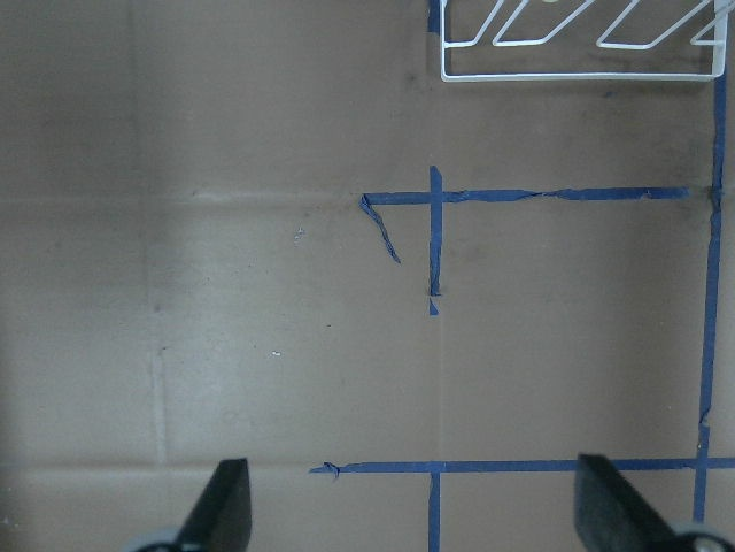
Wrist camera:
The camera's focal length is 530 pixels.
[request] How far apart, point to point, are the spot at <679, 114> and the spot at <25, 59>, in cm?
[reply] About 55.1 centimeters.
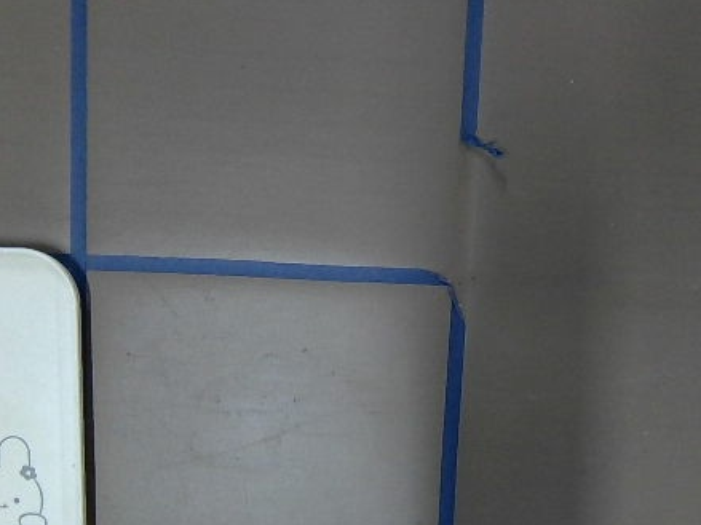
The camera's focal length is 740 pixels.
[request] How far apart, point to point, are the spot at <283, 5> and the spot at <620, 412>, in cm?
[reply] About 32.9 centimeters.
